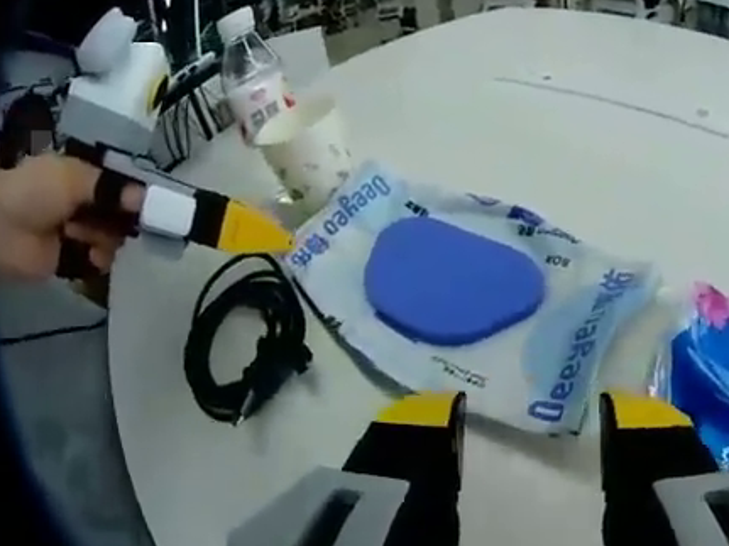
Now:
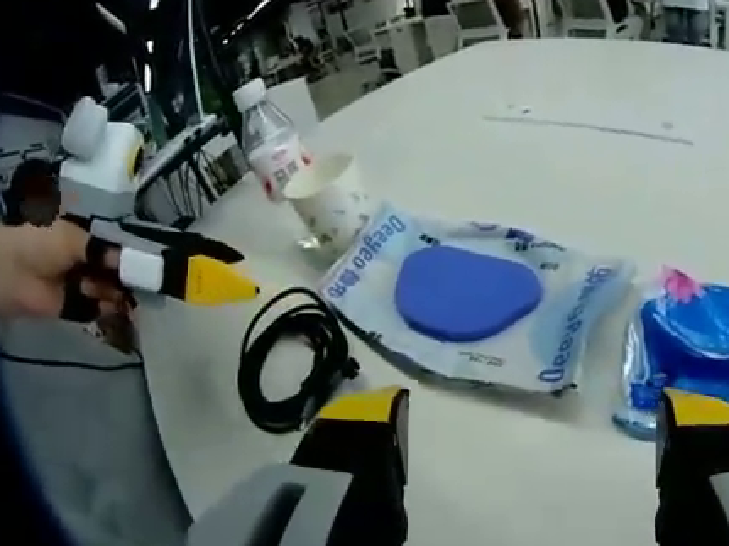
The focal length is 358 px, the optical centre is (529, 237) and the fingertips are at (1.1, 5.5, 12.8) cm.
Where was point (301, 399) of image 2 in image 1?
[245, 387]
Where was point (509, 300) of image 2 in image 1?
[503, 298]
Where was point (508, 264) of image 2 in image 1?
[506, 251]
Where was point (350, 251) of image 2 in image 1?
[323, 212]
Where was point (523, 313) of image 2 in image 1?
[518, 318]
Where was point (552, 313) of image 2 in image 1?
[555, 324]
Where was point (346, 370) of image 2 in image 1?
[297, 361]
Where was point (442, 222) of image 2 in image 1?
[434, 189]
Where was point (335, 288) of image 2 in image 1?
[300, 255]
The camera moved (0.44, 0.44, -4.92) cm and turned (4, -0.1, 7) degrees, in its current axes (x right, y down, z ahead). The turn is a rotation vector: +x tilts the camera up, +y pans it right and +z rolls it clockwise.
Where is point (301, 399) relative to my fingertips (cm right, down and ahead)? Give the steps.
Same point in image 1: (245, 387)
Lens distortion: too large to triangulate
Estimated depth ≈ 17.4 cm
Right of the camera ≈ -14.3 cm
Down from the camera ≈ 10.2 cm
Offset = (right, down, depth) − fingertips = (-14.3, 10.2, 17.4) − (1.1, 5.5, 12.8) = (-15.4, 4.7, 4.6) cm
If I closed now, would that point be between the fingertips? no
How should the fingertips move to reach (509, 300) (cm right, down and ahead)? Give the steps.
Same point in image 1: (503, 298)
Lens distortion: small
Corrected for the turn = (503, 298) rotated by (-4, 0.1, -7) degrees = (513, 327)
Shift in y = 327 − 300 = 27 px
Pixels from centre = 327 − 237 = 90 px
Depth = (focal length × move down − pixels from centre × move ahead) / shift = (358 × 0.44 − 90 × (-4.92)) / 27 = (157.52 − (-442.8)) / 27 = 600.32 / 27 = 22.2 cm
Right of the camera = (x − centre x) × depth / focal length = (509 − 529) × 22.2 / 358 = -1.2 cm
Down from the camera = (y − centre y) × depth / focal length = (300 − 237) × 22.2 / 358 = 3.9 cm
Offset = (right, down, depth) − fingertips = (-1.2, 3.9, 22.2) − (1.1, 5.5, 12.8) = (-2.3, -1.6, 9.4) cm
If I closed now, would that point be between the fingertips? no
